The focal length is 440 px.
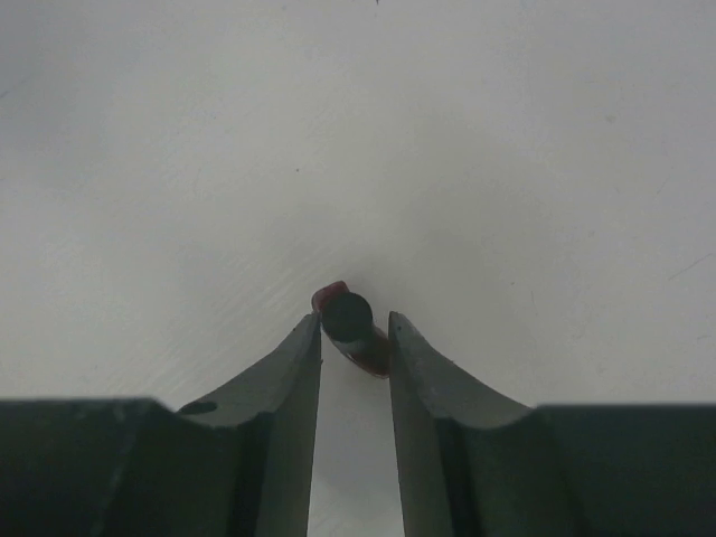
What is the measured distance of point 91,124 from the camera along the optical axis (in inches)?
8.55

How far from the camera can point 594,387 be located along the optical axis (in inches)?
6.99

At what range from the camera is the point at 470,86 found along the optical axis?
0.217 metres

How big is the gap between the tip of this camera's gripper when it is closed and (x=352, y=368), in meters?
0.039

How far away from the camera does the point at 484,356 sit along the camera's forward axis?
0.597ft

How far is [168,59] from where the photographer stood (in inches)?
8.91

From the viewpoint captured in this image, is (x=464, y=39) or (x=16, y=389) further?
(x=464, y=39)

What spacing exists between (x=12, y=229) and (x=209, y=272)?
0.100 metres

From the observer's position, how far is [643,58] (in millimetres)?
220

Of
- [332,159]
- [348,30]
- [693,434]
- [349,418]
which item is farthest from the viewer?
[348,30]

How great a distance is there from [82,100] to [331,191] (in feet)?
0.459

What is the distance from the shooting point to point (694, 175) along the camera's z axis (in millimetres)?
202

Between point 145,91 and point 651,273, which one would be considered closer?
point 651,273

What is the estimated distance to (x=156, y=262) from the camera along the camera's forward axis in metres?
0.197

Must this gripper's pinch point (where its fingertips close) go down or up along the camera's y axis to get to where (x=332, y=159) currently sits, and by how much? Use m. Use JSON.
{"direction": "up", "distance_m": 0.072}

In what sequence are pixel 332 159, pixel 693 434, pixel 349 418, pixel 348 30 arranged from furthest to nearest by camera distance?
pixel 348 30, pixel 332 159, pixel 349 418, pixel 693 434

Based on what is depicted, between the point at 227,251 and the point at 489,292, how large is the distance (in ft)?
0.386

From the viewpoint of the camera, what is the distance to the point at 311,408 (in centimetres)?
11.5

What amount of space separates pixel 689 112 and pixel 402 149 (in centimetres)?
14.2

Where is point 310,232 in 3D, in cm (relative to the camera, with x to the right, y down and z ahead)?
(-2.2, -1.9, 19.9)

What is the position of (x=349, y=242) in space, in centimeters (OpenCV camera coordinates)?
(-0.4, -1.4, 19.7)

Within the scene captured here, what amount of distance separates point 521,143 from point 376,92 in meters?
0.076

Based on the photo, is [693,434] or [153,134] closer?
[693,434]

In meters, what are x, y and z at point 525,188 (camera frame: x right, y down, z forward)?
(0.077, -0.040, 0.202)

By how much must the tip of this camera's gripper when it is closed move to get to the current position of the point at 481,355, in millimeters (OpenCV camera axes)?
(52, 16, 33)

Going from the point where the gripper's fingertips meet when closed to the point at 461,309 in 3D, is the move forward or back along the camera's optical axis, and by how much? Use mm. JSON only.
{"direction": "forward", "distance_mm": 38}

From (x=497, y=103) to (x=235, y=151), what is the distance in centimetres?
13.1
